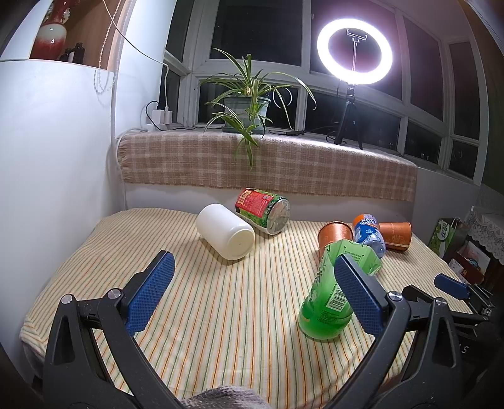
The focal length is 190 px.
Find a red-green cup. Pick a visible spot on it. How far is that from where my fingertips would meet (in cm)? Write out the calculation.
Where the fingertips would meet: pixel (252, 249), depth ~ 13.1 cm
Red-green cup: pixel (265, 209), depth ~ 37.7 cm
Forward = object depth - fingertip depth = 37.7 - 13.1 = 24.6 cm
Right of the fingertips ~ 2.4 cm
Down from the fingertips ~ -1.4 cm
Straight-line distance = sqrt(forward**2 + right**2 + down**2) = sqrt(24.6**2 + 2.4**2 + (-1.4)**2) = 24.8 cm
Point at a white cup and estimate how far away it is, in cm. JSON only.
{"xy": [225, 231], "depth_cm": 29.7}
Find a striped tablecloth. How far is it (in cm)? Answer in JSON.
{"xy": [220, 315], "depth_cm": 21.5}
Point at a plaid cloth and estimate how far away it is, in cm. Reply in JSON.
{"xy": [268, 164], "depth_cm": 46.9}
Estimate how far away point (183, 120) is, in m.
1.071
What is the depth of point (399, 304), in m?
0.053
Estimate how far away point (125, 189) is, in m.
0.482
